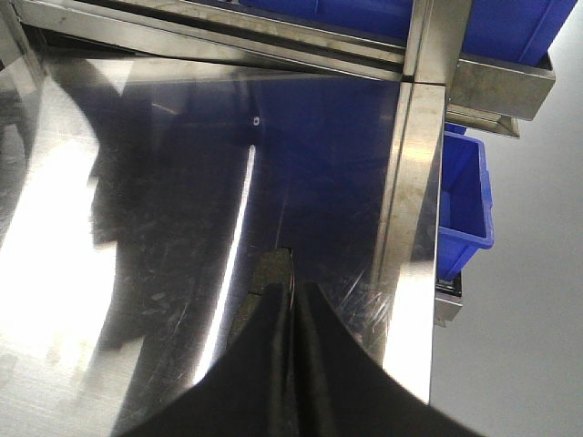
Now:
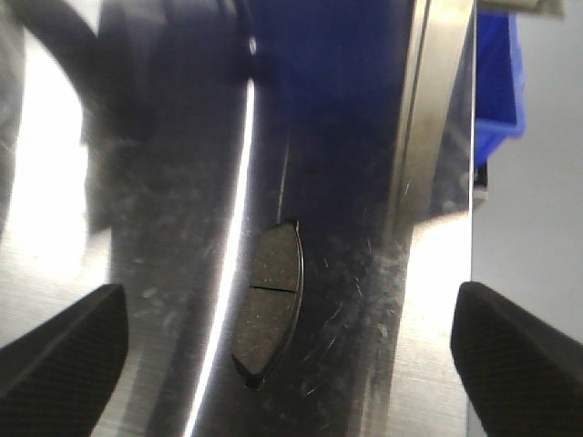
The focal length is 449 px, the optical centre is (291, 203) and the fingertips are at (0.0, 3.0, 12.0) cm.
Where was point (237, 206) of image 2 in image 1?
[240, 235]
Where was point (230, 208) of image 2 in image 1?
[235, 236]
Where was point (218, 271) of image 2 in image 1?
[219, 283]
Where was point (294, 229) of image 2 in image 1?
[289, 254]
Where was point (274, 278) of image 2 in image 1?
[270, 287]
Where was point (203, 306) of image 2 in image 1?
[204, 309]
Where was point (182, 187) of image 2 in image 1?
[195, 218]
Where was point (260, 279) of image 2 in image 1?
[257, 288]
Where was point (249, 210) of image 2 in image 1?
[250, 239]
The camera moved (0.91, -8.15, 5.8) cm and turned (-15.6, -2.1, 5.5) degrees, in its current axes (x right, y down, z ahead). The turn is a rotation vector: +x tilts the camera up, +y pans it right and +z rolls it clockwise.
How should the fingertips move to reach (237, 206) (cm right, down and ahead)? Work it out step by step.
In image 1: (240, 235)
Lens distortion: small
Without the rotation = (240, 235) rotated by (15.6, 2.1, -5.5) degrees = (253, 116)
Disparity in y = 116 - 206 = -90 px
Pixels from centre = 116 - 203 = -87 px
Depth = (focal length * move down - pixels from centre * move ahead) / disparity = (449 * (-8.15) - (-87) * 5.8) / (-90) = (-3659.35 - (-504.6)) / (-90) = -3154.75 / (-90) = 35.1 cm
Right of the camera = (x - centre x) * depth / focal length = (237 - 291) * 35.1 / 449 = -4.2 cm
Down from the camera = (y - centre y) * depth / focal length = (206 - 203) * 35.1 / 449 = 0.2 cm
From the fingertips = (right, down, depth) - fingertips = (-4.2, 0.2, 35.1) - (0.0, 3.0, 12.0) = (-4.2, -2.8, 23.1) cm
If I closed now, would that point be between the fingertips? no
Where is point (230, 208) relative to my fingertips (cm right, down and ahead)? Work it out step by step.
In image 1: (235, 236)
Lens distortion: small
Without the rotation = (235, 236) rotated by (15.6, 2.1, -5.5) degrees = (248, 117)
Disparity in y = 117 - 208 = -91 px
Pixels from centre = 117 - 203 = -86 px
Depth = (focal length * move down - pixels from centre * move ahead) / disparity = (449 * (-8.15) - (-86) * 5.8) / (-91) = (-3659.35 - (-498.8)) / (-91) = -3160.55 / (-91) = 34.7 cm
Right of the camera = (x - centre x) * depth / focal length = (230 - 291) * 34.7 / 449 = -4.7 cm
Down from the camera = (y - centre y) * depth / focal length = (208 - 203) * 34.7 / 449 = 0.4 cm
From the fingertips = (right, down, depth) - fingertips = (-4.7, 0.4, 34.7) - (0.0, 3.0, 12.0) = (-4.7, -2.6, 22.7) cm
If I closed now, would that point be between the fingertips? no
